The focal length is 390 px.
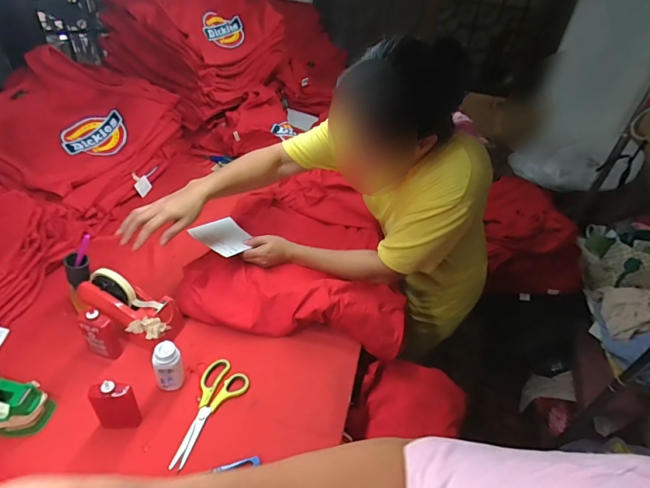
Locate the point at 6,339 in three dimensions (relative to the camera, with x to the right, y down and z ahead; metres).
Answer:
(-0.589, 0.176, 0.718)

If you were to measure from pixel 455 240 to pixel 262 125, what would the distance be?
0.773 metres

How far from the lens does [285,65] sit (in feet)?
5.241

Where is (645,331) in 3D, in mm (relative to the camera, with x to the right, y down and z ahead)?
(936, 256, 1137)

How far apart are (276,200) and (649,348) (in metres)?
1.144

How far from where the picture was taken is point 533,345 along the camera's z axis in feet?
5.220

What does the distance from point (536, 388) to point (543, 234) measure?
0.771 m

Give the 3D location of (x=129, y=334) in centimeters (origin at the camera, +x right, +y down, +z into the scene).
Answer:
(-36.3, 16.9, 72.2)

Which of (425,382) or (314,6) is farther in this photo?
(314,6)

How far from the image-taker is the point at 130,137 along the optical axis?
1096 millimetres

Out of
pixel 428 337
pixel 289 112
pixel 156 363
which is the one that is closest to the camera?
pixel 156 363

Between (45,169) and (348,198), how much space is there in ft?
2.412

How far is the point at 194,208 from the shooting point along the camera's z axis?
70.1 cm

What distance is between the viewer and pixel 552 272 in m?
1.345

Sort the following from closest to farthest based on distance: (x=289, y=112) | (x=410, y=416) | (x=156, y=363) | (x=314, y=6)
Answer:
(x=156, y=363), (x=410, y=416), (x=289, y=112), (x=314, y=6)

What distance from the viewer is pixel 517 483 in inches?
9.32

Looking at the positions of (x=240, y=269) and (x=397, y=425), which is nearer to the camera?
(x=397, y=425)

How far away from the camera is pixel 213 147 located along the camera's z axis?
4.324 ft

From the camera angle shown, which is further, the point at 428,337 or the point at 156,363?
the point at 428,337

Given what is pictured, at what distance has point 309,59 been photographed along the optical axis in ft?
5.875

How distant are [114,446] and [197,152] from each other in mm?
945

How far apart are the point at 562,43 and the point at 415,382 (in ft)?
5.538

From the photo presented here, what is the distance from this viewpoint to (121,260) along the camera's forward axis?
2.926 ft
